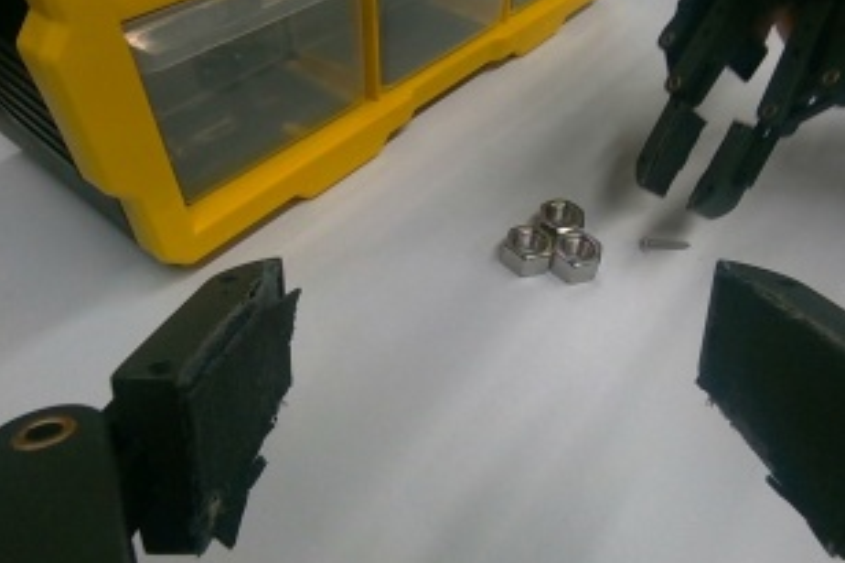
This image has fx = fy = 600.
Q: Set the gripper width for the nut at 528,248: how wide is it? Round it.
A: 2 centimetres.
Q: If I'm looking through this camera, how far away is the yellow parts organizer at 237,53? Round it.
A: 23 centimetres.
